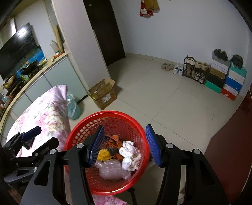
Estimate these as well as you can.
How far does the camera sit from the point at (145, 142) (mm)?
The camera is 174mm from the point at (145, 142).
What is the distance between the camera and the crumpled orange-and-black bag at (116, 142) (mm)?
270mm or so.
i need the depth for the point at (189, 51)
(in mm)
It's about 1117mm away.
